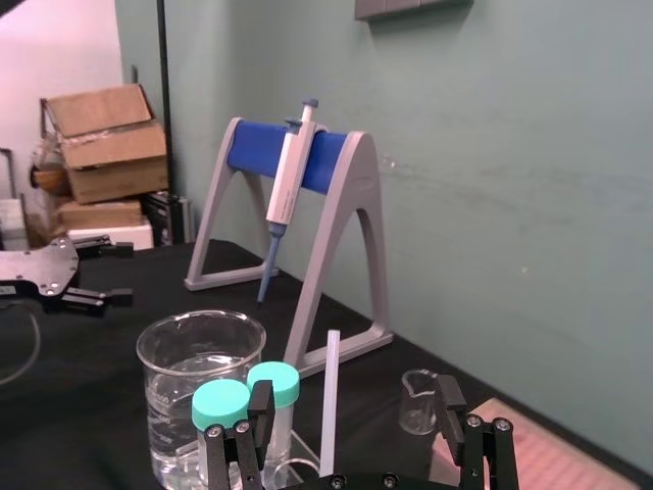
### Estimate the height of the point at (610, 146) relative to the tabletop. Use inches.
Its height is 10.7 in.

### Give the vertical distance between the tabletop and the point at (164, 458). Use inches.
It's 1.7 in up.

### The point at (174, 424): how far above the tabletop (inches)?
It's 3.1 in up.

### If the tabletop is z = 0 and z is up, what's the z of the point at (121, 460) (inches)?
Its height is 0.0 in.

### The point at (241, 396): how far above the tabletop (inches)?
Its height is 4.9 in.

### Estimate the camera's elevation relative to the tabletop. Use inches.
The camera is at 11.3 in.

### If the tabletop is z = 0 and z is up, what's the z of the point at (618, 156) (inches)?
It's 10.2 in up.

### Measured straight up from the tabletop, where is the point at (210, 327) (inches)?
Its height is 4.2 in.

